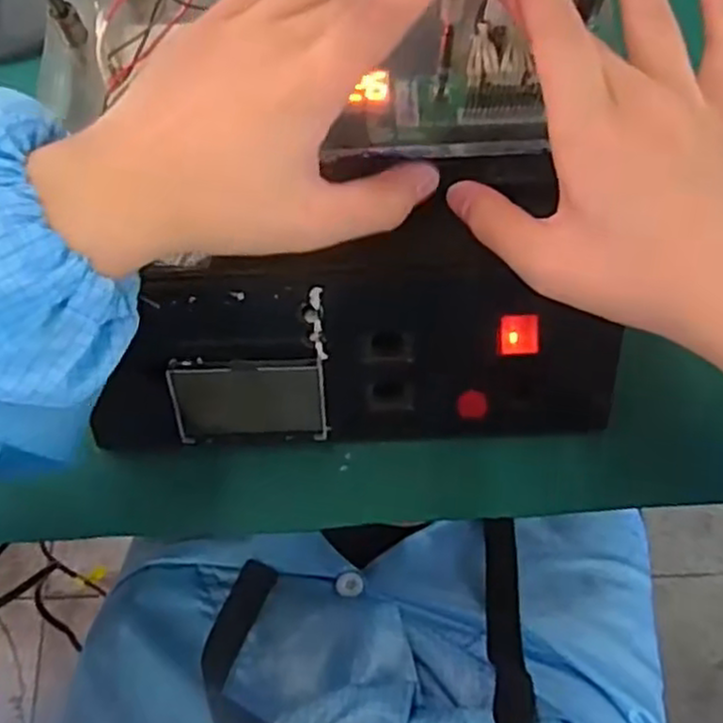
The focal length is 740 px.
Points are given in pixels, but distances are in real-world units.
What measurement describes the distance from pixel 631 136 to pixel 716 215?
0.121ft

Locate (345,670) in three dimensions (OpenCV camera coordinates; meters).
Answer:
(-0.010, 0.201, 0.510)

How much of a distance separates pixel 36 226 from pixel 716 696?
1063mm

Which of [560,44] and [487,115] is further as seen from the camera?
[487,115]

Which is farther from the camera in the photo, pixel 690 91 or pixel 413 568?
pixel 413 568

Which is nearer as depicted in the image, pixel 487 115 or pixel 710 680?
pixel 487 115

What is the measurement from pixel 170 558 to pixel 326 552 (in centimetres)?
11.9

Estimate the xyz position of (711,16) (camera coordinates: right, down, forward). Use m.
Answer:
(0.127, -0.125, 0.258)

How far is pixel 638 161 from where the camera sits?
23.6cm

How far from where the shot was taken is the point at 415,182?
10.43 inches

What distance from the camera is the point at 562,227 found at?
0.852 ft

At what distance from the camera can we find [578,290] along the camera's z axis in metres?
0.259

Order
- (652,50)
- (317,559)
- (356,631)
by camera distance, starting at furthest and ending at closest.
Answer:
(317,559) > (356,631) > (652,50)

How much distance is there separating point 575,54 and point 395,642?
40.9cm

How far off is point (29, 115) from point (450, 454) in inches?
9.74

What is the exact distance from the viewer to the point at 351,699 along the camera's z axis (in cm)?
45.9

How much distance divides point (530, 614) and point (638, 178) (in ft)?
1.327

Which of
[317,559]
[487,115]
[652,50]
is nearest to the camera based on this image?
[652,50]

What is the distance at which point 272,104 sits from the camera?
231mm

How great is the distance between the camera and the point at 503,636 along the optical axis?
0.525 metres

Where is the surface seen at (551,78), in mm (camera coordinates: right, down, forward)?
(66, -98, 248)

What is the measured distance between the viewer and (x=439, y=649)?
20.77 inches

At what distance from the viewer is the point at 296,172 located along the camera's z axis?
0.241 metres
